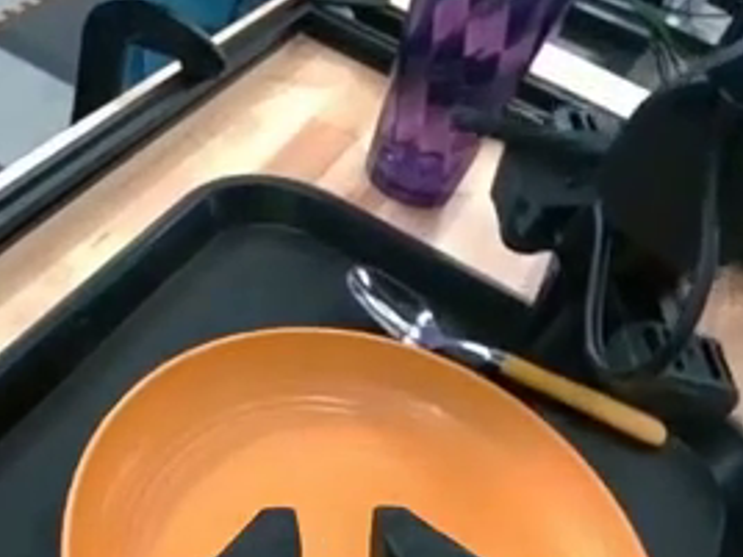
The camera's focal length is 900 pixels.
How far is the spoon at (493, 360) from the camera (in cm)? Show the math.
Actual span: about 18.7 cm
Opposite edges: (348, 283), (651, 445)
Apparent span = sqrt((651 - 348)^2 + (445 - 283)^2) = 344 px
Distance = focal length * actual span / apparent span = 900 * 18.7 / 344 = 48.9 cm
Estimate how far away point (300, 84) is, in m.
0.654
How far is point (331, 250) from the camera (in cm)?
53.7
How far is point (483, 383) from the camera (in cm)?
43.0
